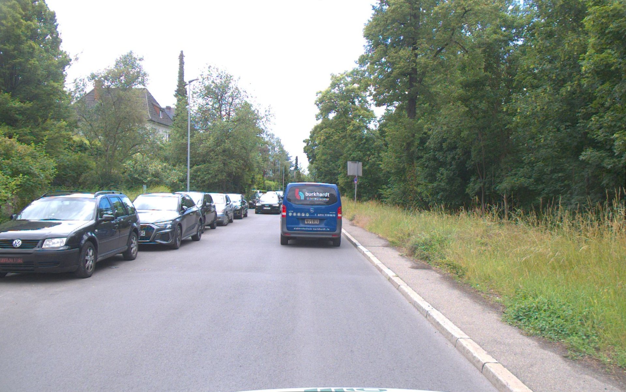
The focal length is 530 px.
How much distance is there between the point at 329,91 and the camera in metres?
57.5

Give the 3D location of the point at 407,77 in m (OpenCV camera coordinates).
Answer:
(4.90, -6.07, 29.02)

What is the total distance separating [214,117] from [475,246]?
4794 cm

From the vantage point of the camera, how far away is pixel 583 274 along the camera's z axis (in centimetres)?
739

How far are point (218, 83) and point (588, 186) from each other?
38.0 metres

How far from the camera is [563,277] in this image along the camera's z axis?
7.28 meters

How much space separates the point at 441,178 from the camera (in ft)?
126

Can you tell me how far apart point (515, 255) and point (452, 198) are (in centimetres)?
3040

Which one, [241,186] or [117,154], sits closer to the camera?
[117,154]

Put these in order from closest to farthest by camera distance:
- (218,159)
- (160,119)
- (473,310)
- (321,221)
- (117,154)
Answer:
(473,310), (321,221), (117,154), (218,159), (160,119)

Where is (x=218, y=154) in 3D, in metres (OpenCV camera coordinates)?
(-9.20, -3.43, 48.83)

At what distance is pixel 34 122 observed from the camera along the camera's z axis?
1107 inches

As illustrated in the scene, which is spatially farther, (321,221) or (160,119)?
(160,119)

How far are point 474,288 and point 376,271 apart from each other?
9.01 ft

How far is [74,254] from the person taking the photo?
873 cm

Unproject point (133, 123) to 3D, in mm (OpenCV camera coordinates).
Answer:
(-11514, -4092, 32784)

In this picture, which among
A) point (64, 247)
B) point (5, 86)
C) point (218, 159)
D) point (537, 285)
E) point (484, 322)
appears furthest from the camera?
point (218, 159)

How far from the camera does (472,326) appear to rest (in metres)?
6.01

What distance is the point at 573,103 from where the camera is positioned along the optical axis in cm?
1878

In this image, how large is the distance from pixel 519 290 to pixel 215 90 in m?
47.2

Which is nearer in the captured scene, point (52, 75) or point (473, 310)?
point (473, 310)

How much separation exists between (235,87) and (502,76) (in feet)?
100

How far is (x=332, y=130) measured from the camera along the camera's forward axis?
57.9 metres
